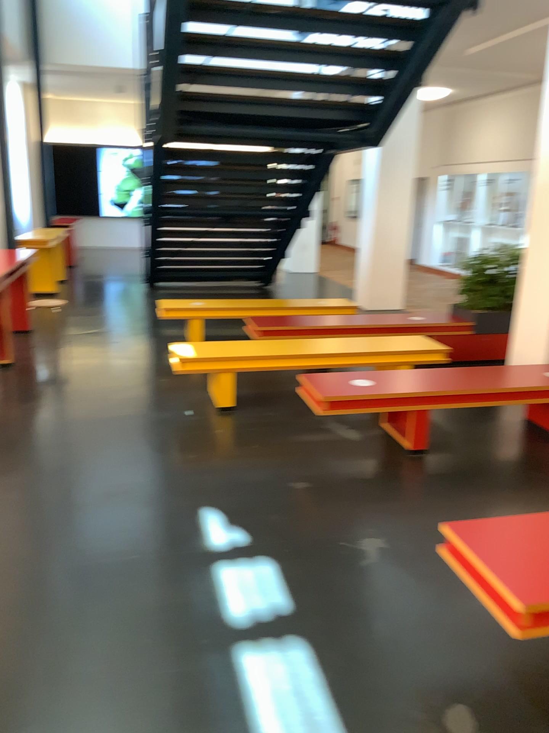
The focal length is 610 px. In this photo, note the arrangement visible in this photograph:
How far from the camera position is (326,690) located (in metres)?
2.08

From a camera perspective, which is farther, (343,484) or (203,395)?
(203,395)

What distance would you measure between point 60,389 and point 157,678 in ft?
10.7

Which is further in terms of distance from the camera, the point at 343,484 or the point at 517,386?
the point at 517,386

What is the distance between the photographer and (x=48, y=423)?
4.28m

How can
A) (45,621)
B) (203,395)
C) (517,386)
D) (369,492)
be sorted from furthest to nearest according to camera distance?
(203,395) → (517,386) → (369,492) → (45,621)

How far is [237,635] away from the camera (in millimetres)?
2311

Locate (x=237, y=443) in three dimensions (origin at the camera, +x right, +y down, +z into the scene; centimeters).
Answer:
(-24, 57, 407)

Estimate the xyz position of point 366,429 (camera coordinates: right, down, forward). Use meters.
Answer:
(0.67, 0.52, 4.42)

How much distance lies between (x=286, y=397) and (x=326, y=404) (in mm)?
1194

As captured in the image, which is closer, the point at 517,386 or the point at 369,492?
the point at 369,492

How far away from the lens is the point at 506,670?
2172 millimetres

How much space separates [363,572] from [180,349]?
2556 millimetres

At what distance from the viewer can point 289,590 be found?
102 inches

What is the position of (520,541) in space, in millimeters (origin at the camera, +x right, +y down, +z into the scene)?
(869, 642, 2139)

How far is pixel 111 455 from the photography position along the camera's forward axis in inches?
151

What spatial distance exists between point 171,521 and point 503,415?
9.20 ft

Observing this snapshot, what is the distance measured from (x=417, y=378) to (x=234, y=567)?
1.99 m

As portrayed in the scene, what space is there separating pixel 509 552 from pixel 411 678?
560mm

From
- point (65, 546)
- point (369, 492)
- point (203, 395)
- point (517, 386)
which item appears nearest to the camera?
point (65, 546)

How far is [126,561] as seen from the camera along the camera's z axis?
9.00ft

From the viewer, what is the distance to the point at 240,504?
10.8ft

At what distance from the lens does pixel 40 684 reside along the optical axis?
6.72 feet
